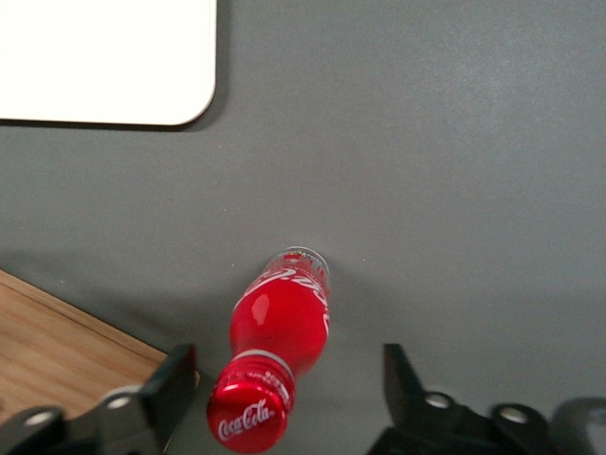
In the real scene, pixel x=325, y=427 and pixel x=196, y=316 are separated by 5.8 in, point to point.
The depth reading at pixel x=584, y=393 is 11.9 in.
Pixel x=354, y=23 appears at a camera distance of 10.9 in.
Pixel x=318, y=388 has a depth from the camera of 12.3 in.
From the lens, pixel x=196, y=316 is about 12.3 in away.
